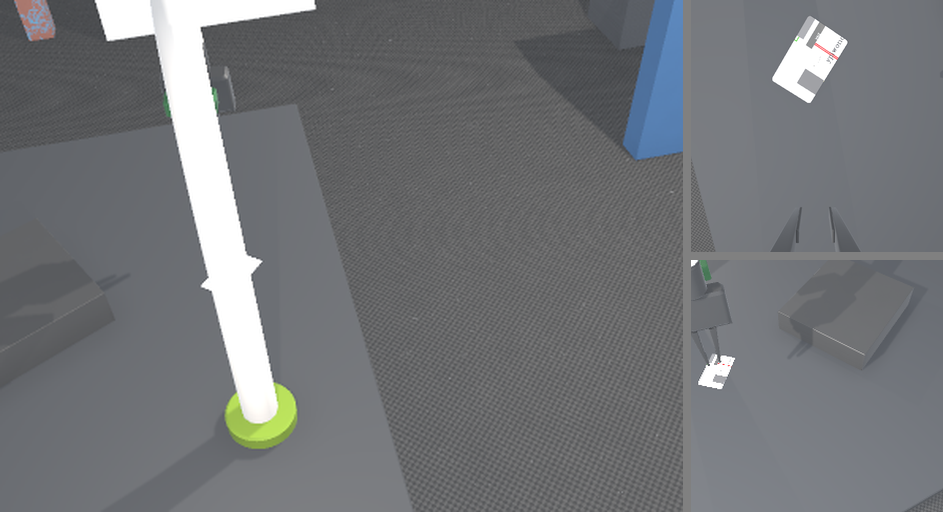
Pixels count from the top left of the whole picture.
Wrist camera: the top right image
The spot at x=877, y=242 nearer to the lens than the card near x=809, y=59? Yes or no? No.
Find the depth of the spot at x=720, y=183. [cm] 29.0 cm.
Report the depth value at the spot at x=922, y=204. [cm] 29.7 cm.
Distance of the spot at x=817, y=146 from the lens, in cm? 28.2 cm.
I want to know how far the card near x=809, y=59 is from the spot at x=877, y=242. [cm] 26.0 cm.
